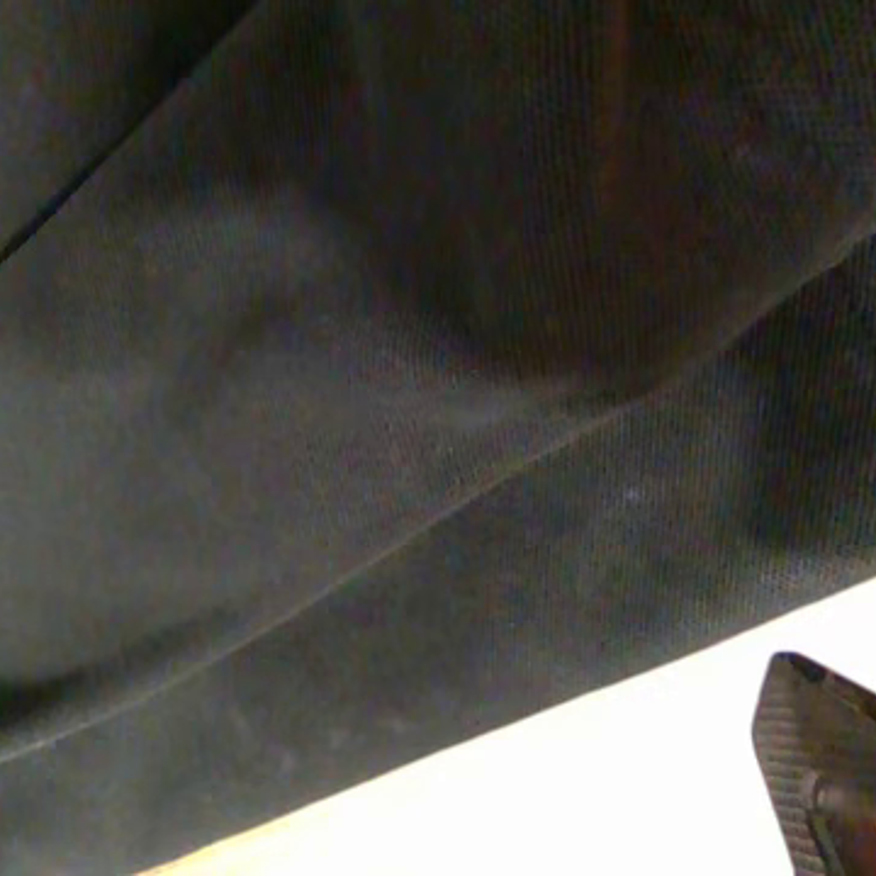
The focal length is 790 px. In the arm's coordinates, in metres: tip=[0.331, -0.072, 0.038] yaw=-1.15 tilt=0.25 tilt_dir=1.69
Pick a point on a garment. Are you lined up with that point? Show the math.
Garment: pixel (288, 373)
Going straight down, the gripper lands at: (430, 533)
Error right in the image ≈ -0.026 m
Error up in the image ≈ 0.028 m
Image right, in the arm's axes = (cos(yaw), sin(yaw)) = (cos(-1.15), sin(-1.15)) = (0.408, -0.913)
Image up, in the arm's axes = (-sin(yaw), cos(yaw)) = (0.913, 0.408)
Move = error right * image right + error up * image up = -0.026 * (0.408, -0.913) + 0.028 * (0.913, 0.408) = (0.015, 0.035) m
Target = tip + move = (0.331, -0.072) + (0.015, 0.035) = (0.346, -0.037) m
Length of the move = sqrt(0.015^2 + 0.035^2) = 0.038 m
Lined up (within 0.02 m)? 0.038 >= 0.02, so no
